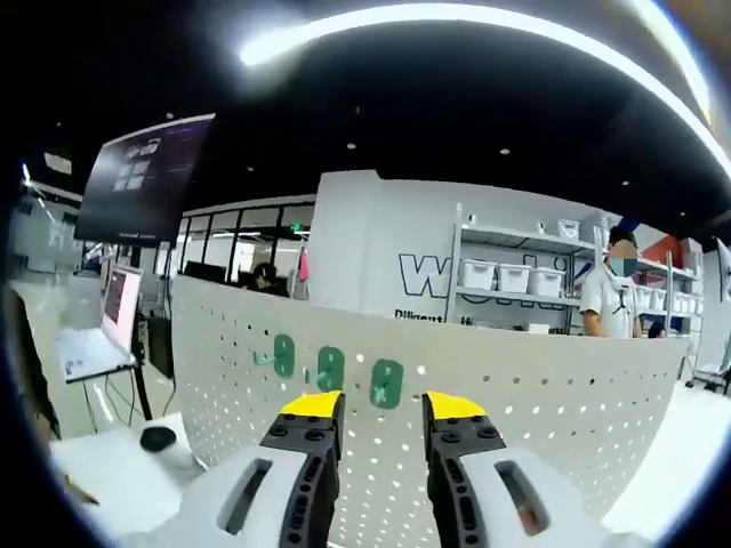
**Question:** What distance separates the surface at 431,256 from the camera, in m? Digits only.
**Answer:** 2.696

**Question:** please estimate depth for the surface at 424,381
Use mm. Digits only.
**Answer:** 174

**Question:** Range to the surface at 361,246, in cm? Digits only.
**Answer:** 277.9

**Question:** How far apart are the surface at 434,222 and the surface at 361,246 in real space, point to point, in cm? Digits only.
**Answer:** 89.8

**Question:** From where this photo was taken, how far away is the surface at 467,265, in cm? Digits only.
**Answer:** 199.3

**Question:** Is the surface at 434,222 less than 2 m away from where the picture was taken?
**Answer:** Nope

